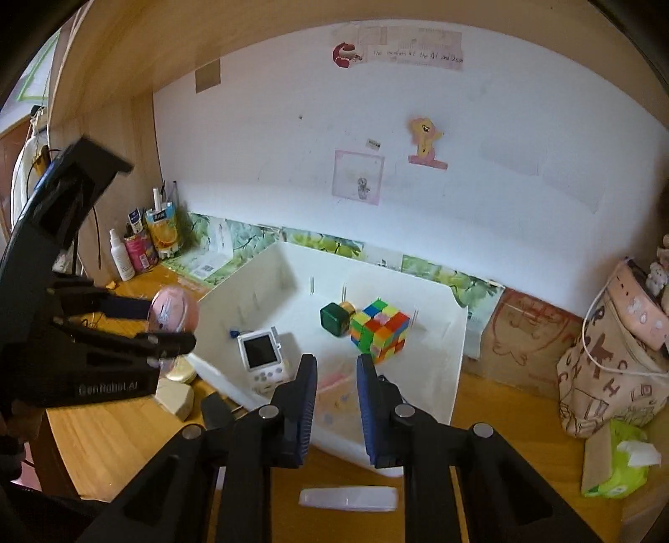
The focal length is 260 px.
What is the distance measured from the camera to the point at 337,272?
401mm

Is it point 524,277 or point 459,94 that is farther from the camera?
point 524,277

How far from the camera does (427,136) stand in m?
0.25

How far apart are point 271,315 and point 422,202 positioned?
28.3cm

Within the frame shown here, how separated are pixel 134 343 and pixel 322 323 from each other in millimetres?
288

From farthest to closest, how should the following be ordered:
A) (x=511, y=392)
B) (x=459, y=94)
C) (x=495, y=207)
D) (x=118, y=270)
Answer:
1. (x=118, y=270)
2. (x=511, y=392)
3. (x=495, y=207)
4. (x=459, y=94)

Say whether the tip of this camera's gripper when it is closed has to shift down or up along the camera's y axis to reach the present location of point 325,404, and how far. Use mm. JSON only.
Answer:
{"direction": "down", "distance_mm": 70}

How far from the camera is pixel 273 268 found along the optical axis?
0.42 meters

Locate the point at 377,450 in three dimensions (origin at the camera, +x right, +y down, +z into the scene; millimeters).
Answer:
(11, 45, 65)

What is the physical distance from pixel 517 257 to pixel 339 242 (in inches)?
10.58

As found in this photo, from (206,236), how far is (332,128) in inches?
16.44

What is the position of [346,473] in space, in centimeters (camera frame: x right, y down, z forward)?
(0.8, 18.6, 22.4)

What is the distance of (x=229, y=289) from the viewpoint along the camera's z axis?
34.4cm

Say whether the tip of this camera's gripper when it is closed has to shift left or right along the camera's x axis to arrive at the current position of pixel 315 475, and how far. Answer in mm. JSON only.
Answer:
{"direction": "left", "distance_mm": 25}

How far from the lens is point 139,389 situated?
0.292ft

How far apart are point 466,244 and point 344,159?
20.4 cm

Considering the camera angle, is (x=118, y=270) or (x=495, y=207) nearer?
(x=495, y=207)

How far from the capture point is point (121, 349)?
9.7cm

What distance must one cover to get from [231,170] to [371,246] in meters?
0.30

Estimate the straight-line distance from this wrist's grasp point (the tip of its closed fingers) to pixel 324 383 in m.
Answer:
0.18

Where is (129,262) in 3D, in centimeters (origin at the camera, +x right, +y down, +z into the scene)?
(-52.1, -8.1, 48.5)

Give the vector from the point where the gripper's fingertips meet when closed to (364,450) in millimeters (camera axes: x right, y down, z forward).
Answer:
(19, 83, 44)

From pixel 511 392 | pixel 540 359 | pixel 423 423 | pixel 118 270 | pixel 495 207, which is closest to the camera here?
pixel 423 423

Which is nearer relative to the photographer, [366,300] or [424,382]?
[424,382]

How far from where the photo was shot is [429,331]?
1.239ft

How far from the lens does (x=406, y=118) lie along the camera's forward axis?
0.25m

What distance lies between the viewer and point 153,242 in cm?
51.7
